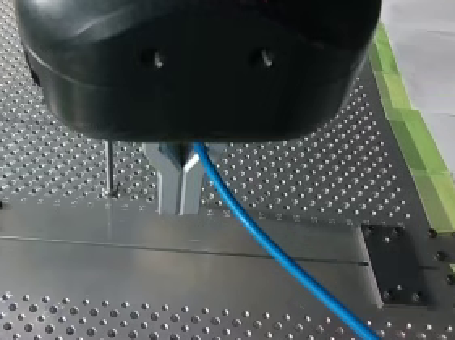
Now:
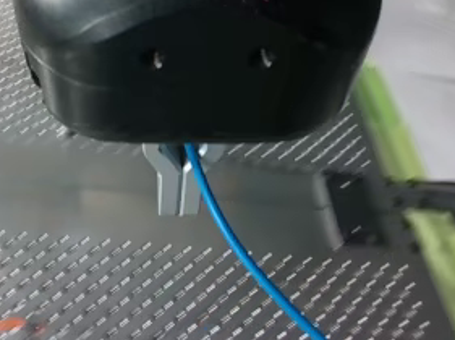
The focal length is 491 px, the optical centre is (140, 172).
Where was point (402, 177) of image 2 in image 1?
[447, 229]
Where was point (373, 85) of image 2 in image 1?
[413, 129]
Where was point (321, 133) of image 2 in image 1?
[361, 186]
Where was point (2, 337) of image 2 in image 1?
out of view
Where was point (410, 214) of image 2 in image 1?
out of view
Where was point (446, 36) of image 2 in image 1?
out of view
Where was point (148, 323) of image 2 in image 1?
out of view
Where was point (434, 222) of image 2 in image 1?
out of view
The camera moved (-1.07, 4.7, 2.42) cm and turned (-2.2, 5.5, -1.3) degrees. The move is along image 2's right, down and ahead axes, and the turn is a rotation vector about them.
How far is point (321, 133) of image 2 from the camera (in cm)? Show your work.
In image 1: (361, 186)
Lens distortion: small
Corrected for the turn = (361, 186) rotated by (2.2, -5.5, 1.3) degrees = (306, 171)
Disparity in y = 171 − 133 = 38 px
Pixels from centre = 171 − 172 = -1 px
Depth = (focal length × move down − pixels from centre × move ahead) ÷ disparity = (491 × 4.7 − (-1) × 2.42) ÷ 38 = (2307.7 − (-2.42)) ÷ 38 = 2310.12 ÷ 38 = 60.8 cm
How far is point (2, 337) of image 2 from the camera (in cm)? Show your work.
In image 1: out of view, so can't triangulate
Estimated depth ≈ 40.8 cm
